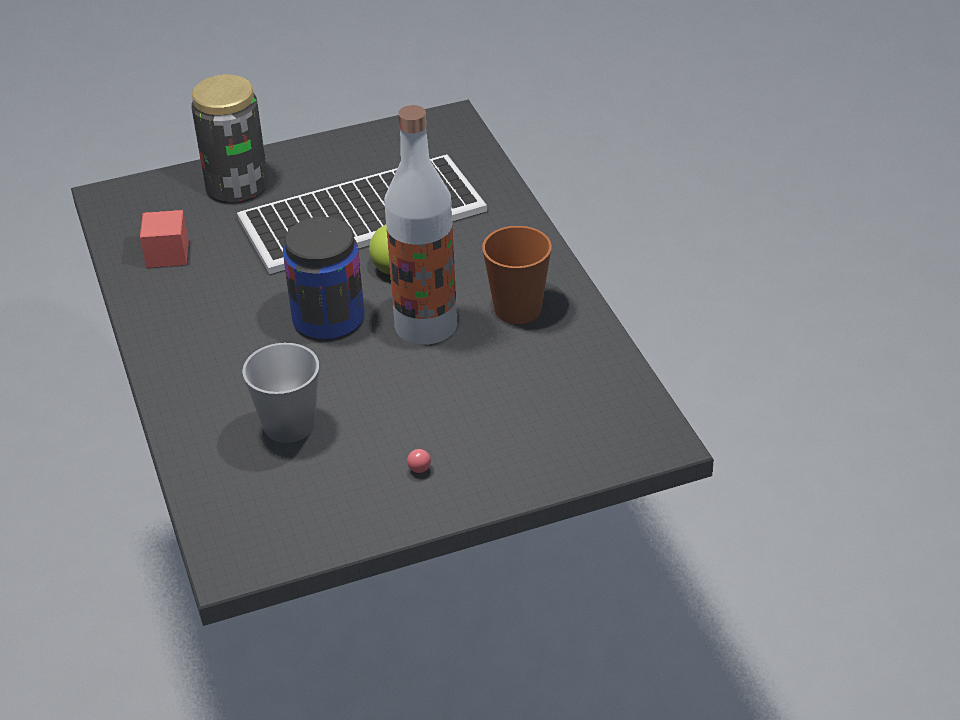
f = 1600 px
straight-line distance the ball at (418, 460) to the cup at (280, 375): 0.2 m
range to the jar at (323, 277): 1.9 m
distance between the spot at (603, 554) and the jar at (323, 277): 1.0 m
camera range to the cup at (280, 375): 1.8 m
